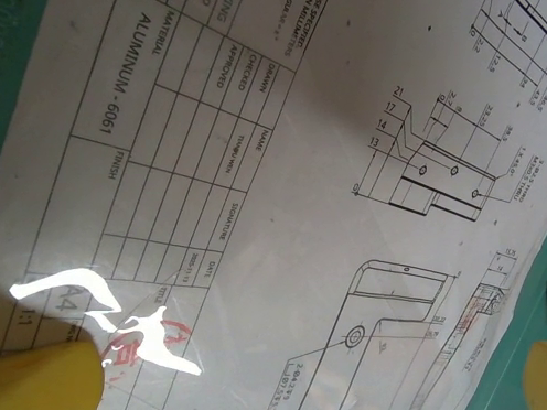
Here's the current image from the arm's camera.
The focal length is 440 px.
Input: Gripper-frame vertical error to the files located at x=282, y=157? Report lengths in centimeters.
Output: up by 3.7 centimeters
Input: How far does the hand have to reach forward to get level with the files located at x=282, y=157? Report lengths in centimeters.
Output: 2.6 centimeters
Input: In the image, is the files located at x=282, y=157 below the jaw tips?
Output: no
